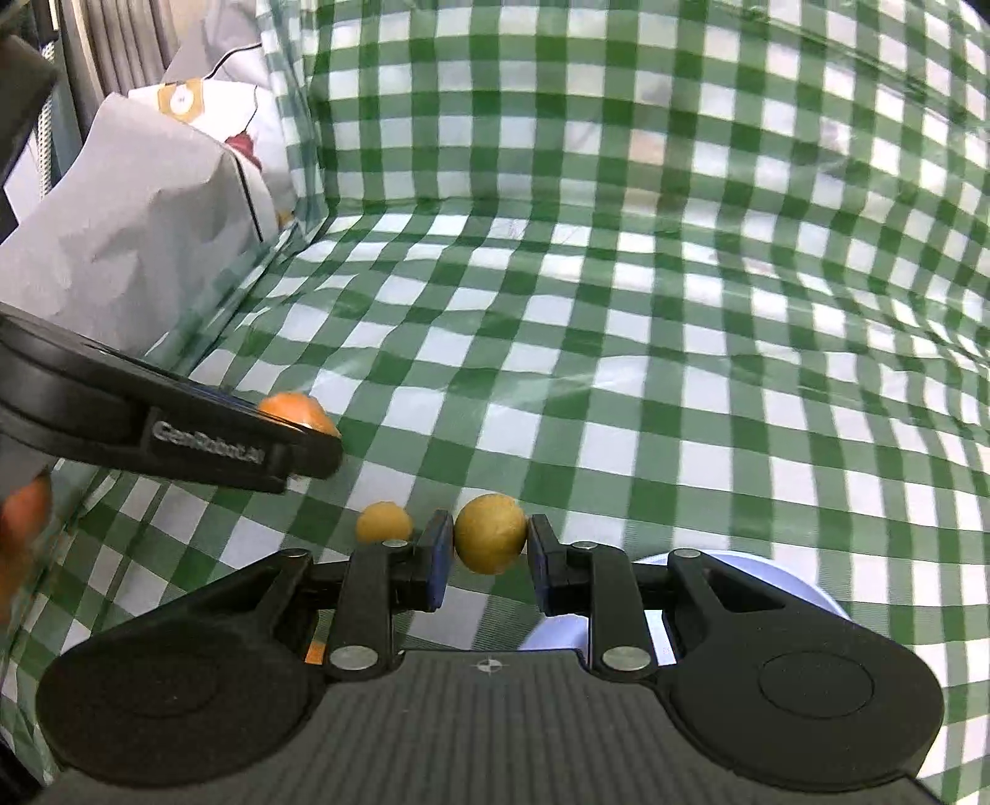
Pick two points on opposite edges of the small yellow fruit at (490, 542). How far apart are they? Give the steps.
Physical span ≈ 2.4 cm
Edge pixels: (490, 494), (490, 574)
Span in pixels = 574 − 494 = 80 px
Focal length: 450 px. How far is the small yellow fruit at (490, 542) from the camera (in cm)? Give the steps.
Depth = focal length × physical span ÷ span in pixels = 450 × 2.4 ÷ 80 = 13.5 cm
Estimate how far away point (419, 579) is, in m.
0.087
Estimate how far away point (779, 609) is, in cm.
6.4
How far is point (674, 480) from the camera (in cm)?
22.3
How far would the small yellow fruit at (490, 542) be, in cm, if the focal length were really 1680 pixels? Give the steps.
Depth = focal length × physical span ÷ span in pixels = 1680 × 2.4 ÷ 80 = 50.4 cm
